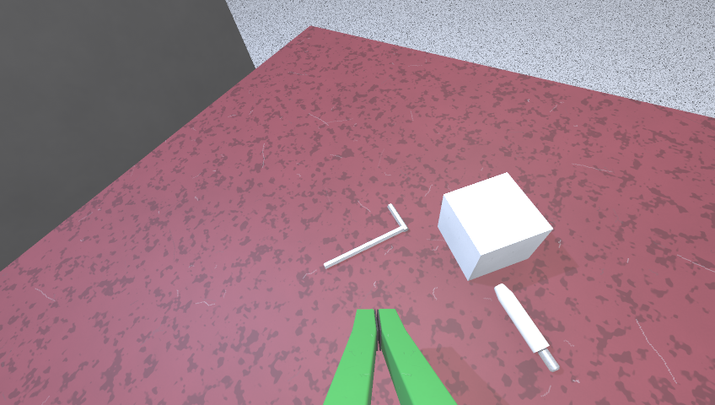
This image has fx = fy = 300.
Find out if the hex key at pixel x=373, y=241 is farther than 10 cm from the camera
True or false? True.
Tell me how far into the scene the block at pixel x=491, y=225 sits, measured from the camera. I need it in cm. Approx. 17.0 cm.
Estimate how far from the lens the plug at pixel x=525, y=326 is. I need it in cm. Approx. 17.0 cm.
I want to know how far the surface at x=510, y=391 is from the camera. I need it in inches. Approx. 6.4 in.
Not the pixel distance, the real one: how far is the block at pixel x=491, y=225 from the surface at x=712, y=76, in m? Approx. 1.601 m.
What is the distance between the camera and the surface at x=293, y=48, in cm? Approx. 38.8 cm.
